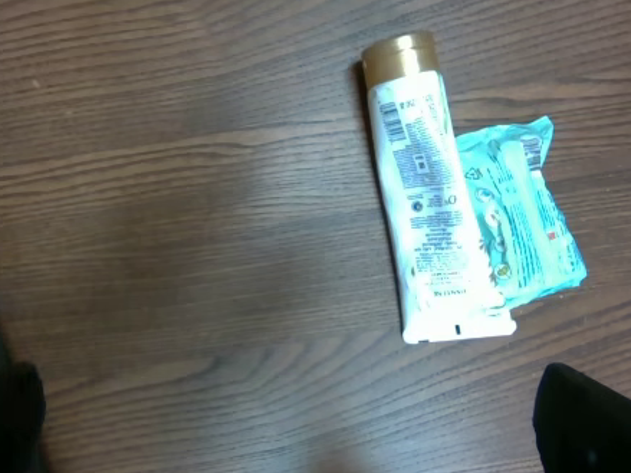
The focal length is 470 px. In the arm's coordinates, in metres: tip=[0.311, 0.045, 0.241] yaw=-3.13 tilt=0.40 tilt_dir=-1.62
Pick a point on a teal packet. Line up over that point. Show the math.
Teal packet: at (529, 246)
Spot straight below the gripper: (269, 251)
Gap right in the picture ≈ 0.177 m
Gap up in the picture ≈ 0.008 m
Picture right, in the arm's axes = (cos(yaw), sin(yaw)) = (cos(-3.13), sin(-3.13)) = (-1.000, -0.012)
Picture up, in the arm's axes = (-sin(yaw), cos(yaw)) = (0.012, -1.000)
Move = gap right × picture right + gap up × picture up = 0.177 × (-1.000, -0.012) + 0.008 × (0.012, -1.000) = (-0.177, -0.010) m
New position = tip + move = (0.311, 0.045) + (-0.177, -0.010) = (0.134, 0.035) m
Length of the move = √((-0.177)² + (-0.010)²) = 0.177 m
Lined up before moving (within 0.02 m)? 0.177 ≥ 0.02, so no
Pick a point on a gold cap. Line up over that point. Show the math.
Gold cap: at (398, 56)
Spot straight below the gripper: (269, 251)
Gap right in the picture ≈ 0.080 m
Gap up in the picture ≈ 0.129 m
Picture right, in the arm's axes = (cos(yaw), sin(yaw)) = (cos(-3.13), sin(-3.13)) = (-1.000, -0.012)
Picture up, in the arm's axes = (-sin(yaw), cos(yaw)) = (0.012, -1.000)
Move = gap right × picture right + gap up × picture up = 0.080 × (-1.000, -0.012) + 0.129 × (0.012, -1.000) = (-0.078, -0.130) m
New position = tip + move = (0.311, 0.045) + (-0.078, -0.130) = (0.233, -0.085) m
Length of the move = √((-0.078)² + (-0.130)²) = 0.152 m
Lined up before moving (within 0.02 m)? 0.152 ≥ 0.02, so no
